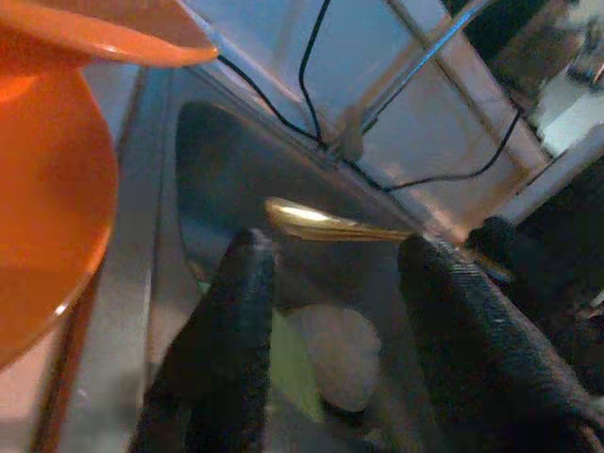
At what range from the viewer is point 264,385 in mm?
66

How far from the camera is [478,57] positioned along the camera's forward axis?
0.521m

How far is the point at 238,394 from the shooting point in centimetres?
6.0

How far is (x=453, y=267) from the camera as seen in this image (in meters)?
0.079

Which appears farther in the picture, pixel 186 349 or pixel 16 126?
pixel 16 126

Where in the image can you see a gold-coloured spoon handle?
(330,224)

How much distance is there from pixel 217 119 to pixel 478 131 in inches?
16.97

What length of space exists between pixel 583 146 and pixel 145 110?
0.534 metres

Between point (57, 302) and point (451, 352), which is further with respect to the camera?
point (57, 302)

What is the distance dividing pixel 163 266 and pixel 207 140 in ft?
0.852

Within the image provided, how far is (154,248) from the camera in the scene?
15.8 centimetres

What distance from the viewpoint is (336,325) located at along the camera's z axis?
0.486 meters

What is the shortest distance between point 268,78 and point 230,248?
424 millimetres

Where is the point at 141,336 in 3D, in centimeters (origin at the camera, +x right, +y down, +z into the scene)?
(-5.3, 3.5, 12.3)

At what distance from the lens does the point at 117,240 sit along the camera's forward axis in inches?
5.65

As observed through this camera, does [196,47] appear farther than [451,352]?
Yes

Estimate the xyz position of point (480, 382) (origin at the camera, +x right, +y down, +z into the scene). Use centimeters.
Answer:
(2.8, 2.5, 6.1)

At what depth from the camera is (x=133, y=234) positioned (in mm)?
153
